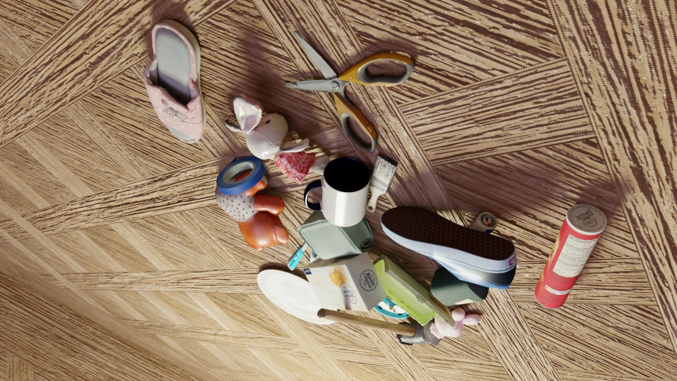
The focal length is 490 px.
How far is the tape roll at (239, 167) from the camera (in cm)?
92.5
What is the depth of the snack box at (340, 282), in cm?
101.8
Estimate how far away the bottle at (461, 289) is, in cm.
89.1
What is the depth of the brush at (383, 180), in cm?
84.2
